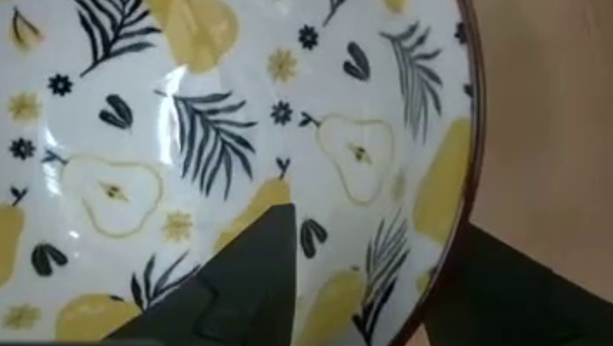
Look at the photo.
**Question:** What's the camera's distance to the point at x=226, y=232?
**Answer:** 13.8 centimetres.

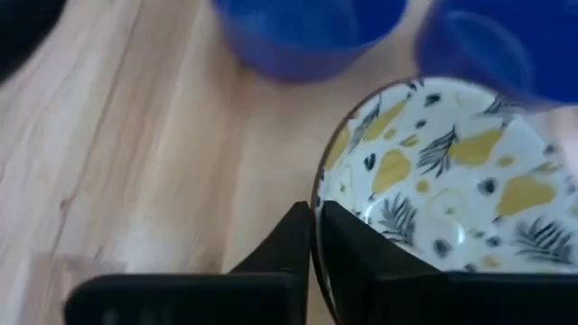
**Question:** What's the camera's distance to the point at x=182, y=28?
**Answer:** 18.3 centimetres.

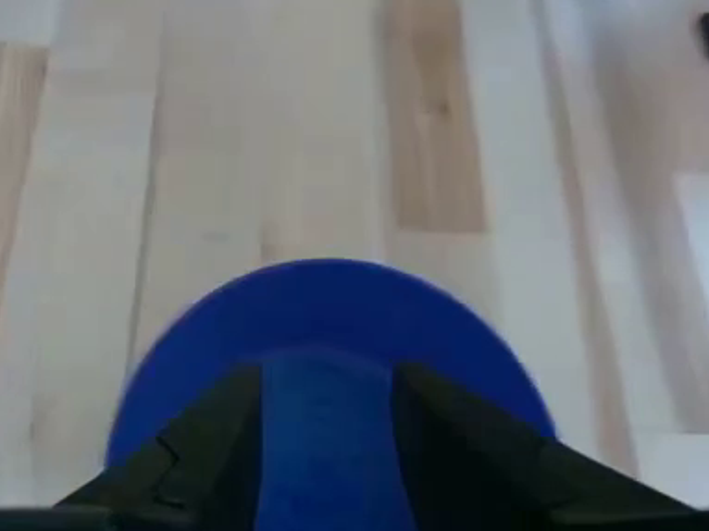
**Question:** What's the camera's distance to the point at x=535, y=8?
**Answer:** 31.4 centimetres.

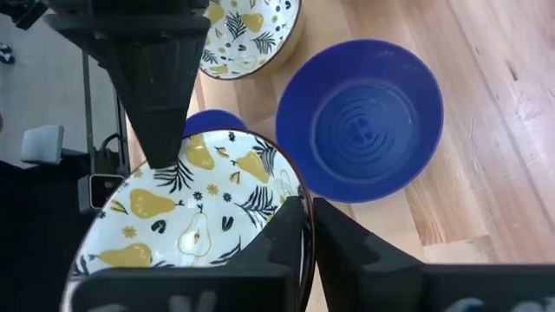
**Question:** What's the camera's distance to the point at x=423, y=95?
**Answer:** 19.6 centimetres.

